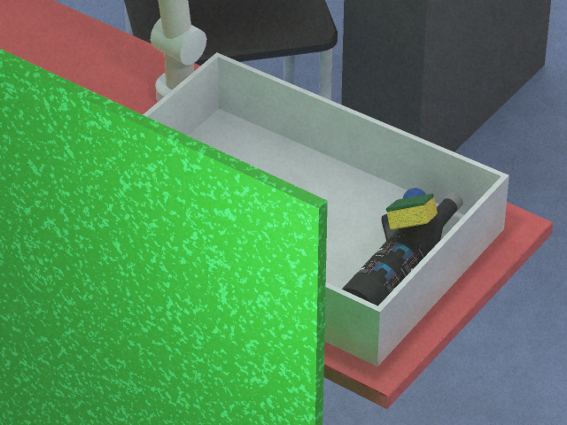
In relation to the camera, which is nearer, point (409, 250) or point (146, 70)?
point (409, 250)

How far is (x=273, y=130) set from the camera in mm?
3830

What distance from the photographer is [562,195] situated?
5001 mm

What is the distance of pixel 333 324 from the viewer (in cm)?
339.6

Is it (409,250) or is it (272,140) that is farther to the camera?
(272,140)

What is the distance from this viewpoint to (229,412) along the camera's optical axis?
10.615 ft

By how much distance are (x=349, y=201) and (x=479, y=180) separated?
0.782 ft

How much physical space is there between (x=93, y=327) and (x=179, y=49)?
659 mm

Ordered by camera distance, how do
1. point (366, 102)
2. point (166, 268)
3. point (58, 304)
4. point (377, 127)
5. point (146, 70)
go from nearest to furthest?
point (166, 268)
point (58, 304)
point (377, 127)
point (146, 70)
point (366, 102)

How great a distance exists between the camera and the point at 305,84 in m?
5.32

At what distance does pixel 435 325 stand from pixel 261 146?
53.5 cm

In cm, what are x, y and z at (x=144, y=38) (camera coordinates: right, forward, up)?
(-30.4, 468.8, 38.2)

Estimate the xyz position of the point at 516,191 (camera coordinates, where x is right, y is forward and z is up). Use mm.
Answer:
(545, 5010, 49)

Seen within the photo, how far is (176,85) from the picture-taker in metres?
3.86

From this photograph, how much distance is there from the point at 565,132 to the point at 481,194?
161.3 cm

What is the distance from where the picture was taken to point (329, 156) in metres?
3.78

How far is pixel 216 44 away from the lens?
4672 millimetres
